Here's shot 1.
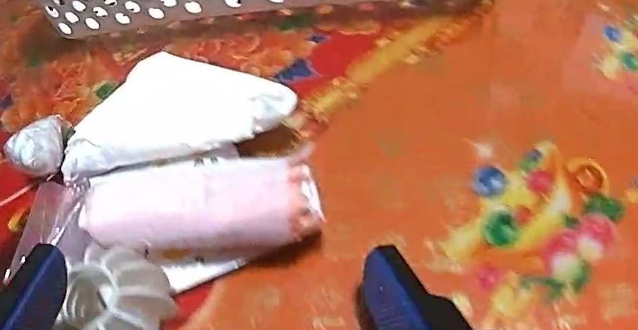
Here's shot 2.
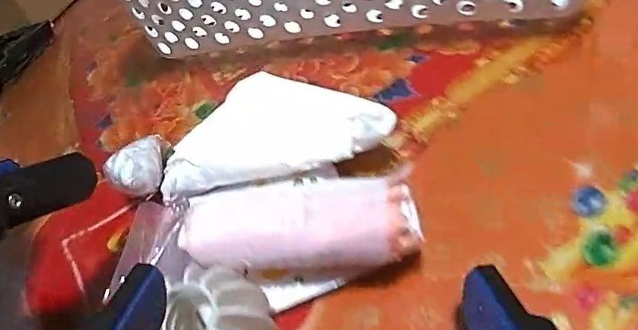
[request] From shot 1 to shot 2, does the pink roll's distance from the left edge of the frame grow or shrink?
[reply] Grow.
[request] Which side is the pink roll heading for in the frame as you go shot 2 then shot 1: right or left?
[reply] Left.
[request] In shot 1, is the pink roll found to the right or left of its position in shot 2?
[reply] Left.
